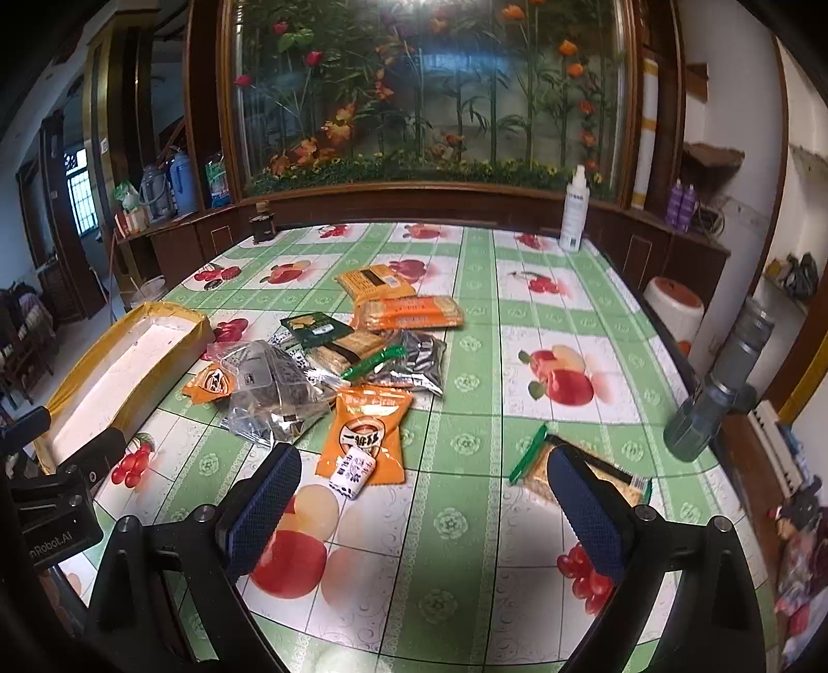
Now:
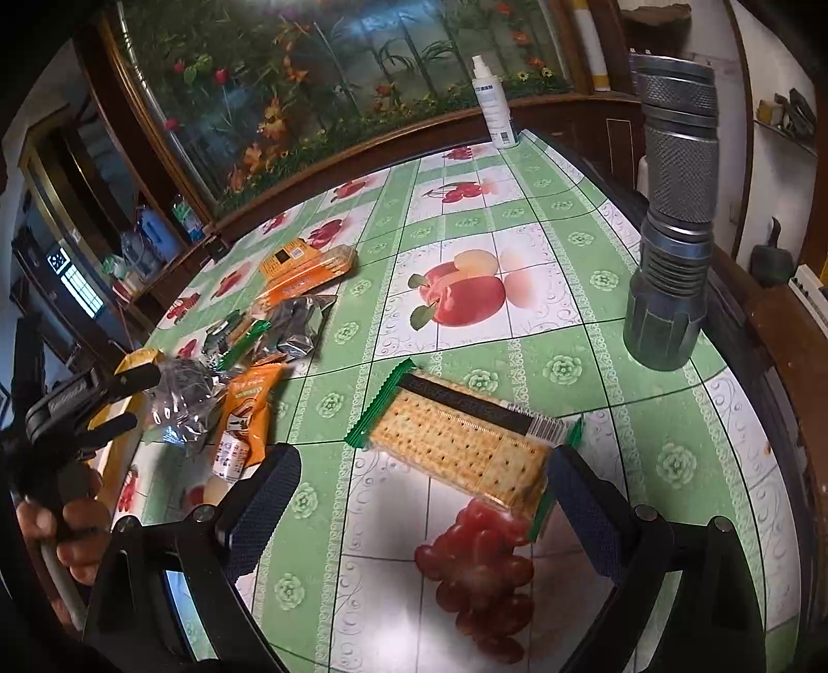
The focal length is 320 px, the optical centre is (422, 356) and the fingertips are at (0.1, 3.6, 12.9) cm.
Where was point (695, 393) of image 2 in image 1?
[699, 476]
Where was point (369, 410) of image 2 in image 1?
[526, 456]
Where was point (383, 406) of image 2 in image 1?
[539, 455]
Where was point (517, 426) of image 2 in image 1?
[625, 479]
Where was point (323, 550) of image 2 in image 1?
[477, 565]
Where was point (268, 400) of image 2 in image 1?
[398, 425]
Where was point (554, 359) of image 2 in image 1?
[627, 442]
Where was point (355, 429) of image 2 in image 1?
[515, 468]
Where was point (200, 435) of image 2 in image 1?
[292, 437]
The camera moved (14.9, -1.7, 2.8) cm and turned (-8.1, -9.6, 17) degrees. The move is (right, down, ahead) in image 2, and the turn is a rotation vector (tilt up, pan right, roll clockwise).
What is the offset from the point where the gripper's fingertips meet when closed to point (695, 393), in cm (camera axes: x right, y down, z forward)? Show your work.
Match in image 1: (699, 476)
Lens distortion: too large to triangulate
Depth by eye ≈ 12.3 cm
Right of the camera ≈ 14.6 cm
Down from the camera ≈ 2.0 cm
From the fingertips = (right, down, depth) - fingertips = (14.6, 2.0, 12.3) - (0.1, 3.6, 12.9) = (14.5, -1.6, -0.6) cm
If I closed now, would that point be between the fingertips? no
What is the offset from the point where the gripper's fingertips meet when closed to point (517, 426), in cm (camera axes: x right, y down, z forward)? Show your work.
Match in image 1: (625, 479)
Lens distortion: too large to triangulate
Depth by eye ≈ 13.4 cm
Right of the camera ≈ 4.2 cm
Down from the camera ≈ 3.1 cm
From the fingertips = (right, down, depth) - fingertips = (4.2, 3.1, 13.4) - (0.1, 3.6, 12.9) = (4.1, -0.5, 0.5) cm
If I closed now, would that point be between the fingertips? maybe
